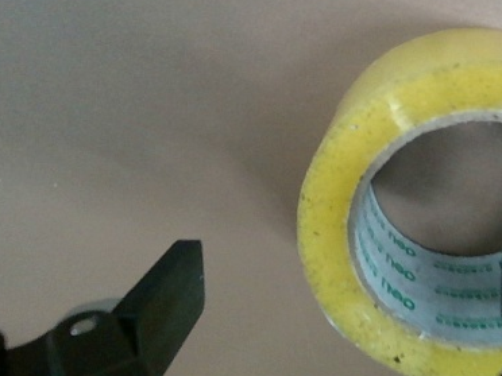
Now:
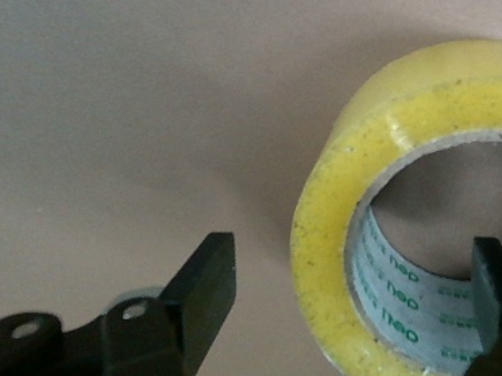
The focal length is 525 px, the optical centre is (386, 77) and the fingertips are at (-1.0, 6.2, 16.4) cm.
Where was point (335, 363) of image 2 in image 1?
[337, 326]
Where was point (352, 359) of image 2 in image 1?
[354, 323]
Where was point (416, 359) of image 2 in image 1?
[413, 324]
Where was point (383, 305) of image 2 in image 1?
[383, 275]
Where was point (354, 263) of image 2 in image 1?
[357, 234]
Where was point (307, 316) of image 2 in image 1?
[311, 282]
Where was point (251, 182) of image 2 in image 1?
[257, 160]
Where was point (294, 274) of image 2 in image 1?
[300, 243]
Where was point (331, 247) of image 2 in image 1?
[335, 218]
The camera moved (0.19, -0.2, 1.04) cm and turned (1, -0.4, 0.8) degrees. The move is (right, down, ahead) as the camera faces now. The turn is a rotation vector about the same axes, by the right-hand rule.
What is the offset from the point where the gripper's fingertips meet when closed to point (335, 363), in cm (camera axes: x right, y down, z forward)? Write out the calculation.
Match in image 1: (337, 326)
Lens distortion: small
With the camera's turn undone = (337, 326) rotated by (-1, 0.4, -0.8) degrees = (344, 338)
Parallax in y = 338 − 363 = -25 px
Pixels from centre = 338 − 77 = 261 px
Depth = (focal length × move down − pixels from centre × move ahead) ÷ parallax = (525 × (-0.2) − 261 × 1.04) ÷ (-25) = (-105 − 271.44) ÷ (-25) = -376.44 ÷ (-25) = 15.1 cm
Right of the camera = (x − centre x) × depth ÷ focal length = (335 − 386) × 15.1 ÷ 525 = -1.5 cm
Down from the camera = (y − centre y) × depth ÷ focal length = (363 − 77) × 15.1 ÷ 525 = 8.2 cm
From the fingertips = (right, down, depth) − fingertips = (-1.5, 8.2, 15.1) − (-1.0, 6.2, 16.4) = (-0.5, 2.0, -1.3) cm
Between the fingers? no
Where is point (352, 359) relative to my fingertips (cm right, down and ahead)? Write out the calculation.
Match in image 1: (354, 323)
Lens distortion: small
With the camera's turn undone = (354, 323) rotated by (-1, 0.4, -0.8) degrees = (361, 335)
Parallax in y = 335 − 359 = -24 px
Pixels from centre = 335 − 77 = 258 px
Depth = (focal length × move down − pixels from centre × move ahead) ÷ parallax = (525 × (-0.2) − 258 × 1.04) ÷ (-24) = (-105 − 268.32) ÷ (-24) = -373.32 ÷ (-24) = 15.6 cm
Right of the camera = (x − centre x) × depth ÷ focal length = (352 − 386) × 15.6 ÷ 525 = -1.0 cm
Down from the camera = (y − centre y) × depth ÷ focal length = (359 − 77) × 15.6 ÷ 525 = 8.4 cm
From the fingertips = (right, down, depth) − fingertips = (-1.0, 8.4, 15.6) − (-1.0, 6.2, 16.4) = (0.0, 2.2, -0.8) cm
Between the fingers? no
